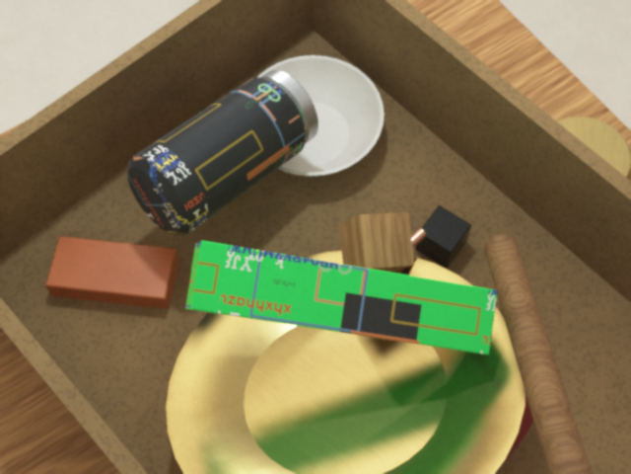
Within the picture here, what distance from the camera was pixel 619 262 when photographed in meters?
0.75

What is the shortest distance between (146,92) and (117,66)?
4.6 cm

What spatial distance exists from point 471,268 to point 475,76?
158 millimetres

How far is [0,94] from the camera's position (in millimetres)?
1981

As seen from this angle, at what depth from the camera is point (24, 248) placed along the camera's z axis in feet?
2.66

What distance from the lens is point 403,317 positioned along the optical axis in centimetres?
63.8

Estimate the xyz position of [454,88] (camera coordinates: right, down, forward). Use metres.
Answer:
(0.112, -0.120, 0.780)

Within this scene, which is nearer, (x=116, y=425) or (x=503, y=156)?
(x=116, y=425)

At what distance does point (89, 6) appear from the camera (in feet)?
6.83

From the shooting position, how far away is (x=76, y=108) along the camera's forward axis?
29.11 inches

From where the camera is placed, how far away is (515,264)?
2.300ft

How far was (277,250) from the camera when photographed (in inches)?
31.71

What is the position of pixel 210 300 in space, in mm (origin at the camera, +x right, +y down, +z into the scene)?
(-67, 40, 610)

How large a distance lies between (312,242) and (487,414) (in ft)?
0.76

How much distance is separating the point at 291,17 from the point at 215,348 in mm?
324

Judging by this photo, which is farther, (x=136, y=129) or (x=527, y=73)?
(x=527, y=73)

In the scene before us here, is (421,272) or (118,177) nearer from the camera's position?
(421,272)
